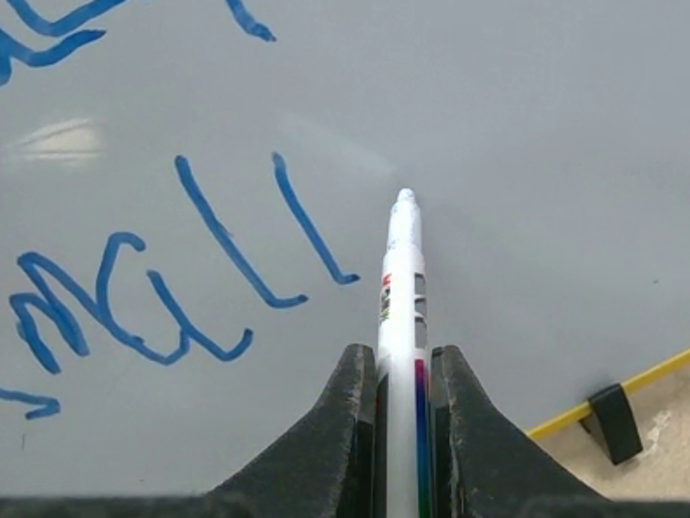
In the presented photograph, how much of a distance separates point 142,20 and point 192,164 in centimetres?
3.5

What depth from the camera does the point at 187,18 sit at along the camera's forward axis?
171 millimetres

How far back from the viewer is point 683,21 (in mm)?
196

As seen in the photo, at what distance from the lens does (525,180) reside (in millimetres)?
211

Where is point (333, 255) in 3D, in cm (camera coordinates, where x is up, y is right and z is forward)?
(0.1, -0.3, 21.0)

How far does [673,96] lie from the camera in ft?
0.680

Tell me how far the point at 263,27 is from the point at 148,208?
2.07 inches

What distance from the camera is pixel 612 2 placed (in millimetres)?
189

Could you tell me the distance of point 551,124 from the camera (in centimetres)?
20.3

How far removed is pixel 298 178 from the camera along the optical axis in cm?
19.6

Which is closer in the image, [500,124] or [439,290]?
[500,124]

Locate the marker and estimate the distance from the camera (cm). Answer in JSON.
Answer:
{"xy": [403, 290], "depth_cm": 16.1}

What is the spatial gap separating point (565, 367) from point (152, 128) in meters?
0.155

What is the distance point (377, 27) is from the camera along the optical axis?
0.591ft

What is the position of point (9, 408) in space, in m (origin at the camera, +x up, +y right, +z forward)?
(-0.041, -0.091, 0.213)

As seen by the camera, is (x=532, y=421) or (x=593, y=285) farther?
(x=532, y=421)

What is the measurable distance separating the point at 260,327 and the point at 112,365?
4.1 cm

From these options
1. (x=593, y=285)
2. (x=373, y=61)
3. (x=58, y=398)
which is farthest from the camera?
(x=593, y=285)
